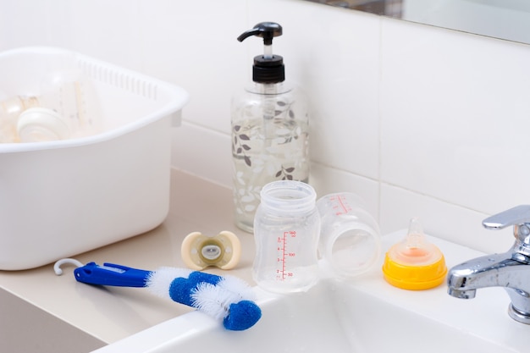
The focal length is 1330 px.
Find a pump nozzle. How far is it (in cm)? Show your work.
Position in the image: (267, 60)
Endpoints: (262, 22), (270, 83)
Size in pixels = √((270 − 262)² + (83 − 22)²) = 62 px
True size ≈ 6.1 cm
Distance from the camera = focal length × true size ÷ size in pixels = 1330 × 6.1 ÷ 62 = 130.9 cm
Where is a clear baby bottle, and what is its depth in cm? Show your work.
Position in the image: (286, 237)
Endpoints: (284, 292), (289, 180)
Size in pixels = √((289 − 284)² + (292 − 180)²) = 112 px
True size ≈ 10.3 cm
Distance from the camera = focal length × true size ÷ size in pixels = 1330 × 10.3 ÷ 112 = 122.3 cm
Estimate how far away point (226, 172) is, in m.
1.511
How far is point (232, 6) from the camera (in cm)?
143.6
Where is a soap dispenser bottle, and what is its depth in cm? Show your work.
Position in the image: (267, 129)
Endpoints: (251, 230), (275, 24)
Size in pixels = √((275 − 251)² + (230 − 24)²) = 207 px
True size ≈ 21.2 cm
Distance from the camera = focal length × true size ÷ size in pixels = 1330 × 21.2 ÷ 207 = 136.2 cm
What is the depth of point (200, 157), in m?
1.543
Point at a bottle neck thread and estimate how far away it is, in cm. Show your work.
Position in the image: (288, 197)
Endpoints: (260, 195), (316, 198)
Size in pixels = √((316 − 260)² + (198 − 195)²) = 56 px
True size ≈ 5.1 cm
Distance from the camera = focal length × true size ÷ size in pixels = 1330 × 5.1 ÷ 56 = 121.1 cm
